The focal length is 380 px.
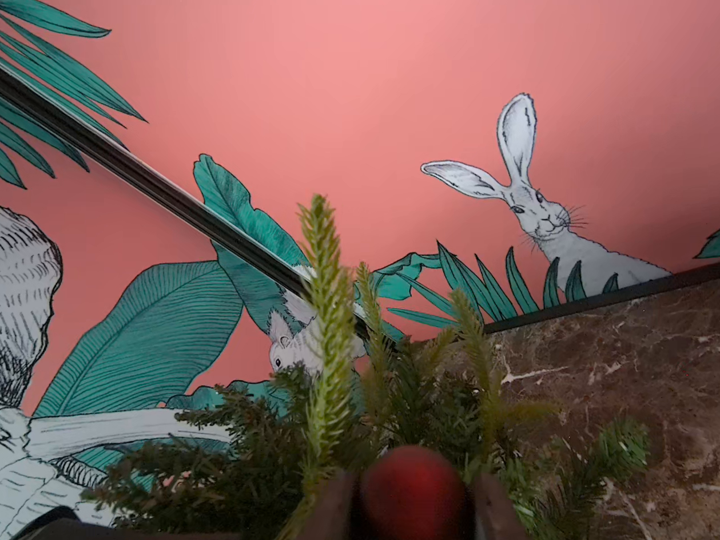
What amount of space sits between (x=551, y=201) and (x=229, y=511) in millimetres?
436

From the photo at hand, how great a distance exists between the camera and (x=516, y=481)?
16.8 cm

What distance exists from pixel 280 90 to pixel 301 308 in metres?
0.478

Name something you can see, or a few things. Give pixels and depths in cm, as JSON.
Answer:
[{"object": "dark red ball", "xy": [413, 496], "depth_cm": 7.8}]

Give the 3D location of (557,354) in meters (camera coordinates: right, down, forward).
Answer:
(0.276, 0.110, 0.502)

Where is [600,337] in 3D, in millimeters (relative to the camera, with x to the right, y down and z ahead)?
(310, 81, 456)

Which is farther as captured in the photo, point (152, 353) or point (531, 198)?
point (152, 353)

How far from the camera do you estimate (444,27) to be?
14.45 inches

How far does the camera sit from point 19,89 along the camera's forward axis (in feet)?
2.448

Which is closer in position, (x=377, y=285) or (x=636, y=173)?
(x=636, y=173)

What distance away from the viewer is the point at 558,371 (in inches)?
19.17

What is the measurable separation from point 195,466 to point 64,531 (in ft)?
0.162

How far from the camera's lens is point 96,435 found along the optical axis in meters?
0.662

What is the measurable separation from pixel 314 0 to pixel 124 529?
0.435 meters

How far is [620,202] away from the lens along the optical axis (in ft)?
1.326

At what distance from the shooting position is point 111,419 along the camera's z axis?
0.676 metres

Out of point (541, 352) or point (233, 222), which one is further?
point (233, 222)

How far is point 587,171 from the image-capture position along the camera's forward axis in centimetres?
40.0
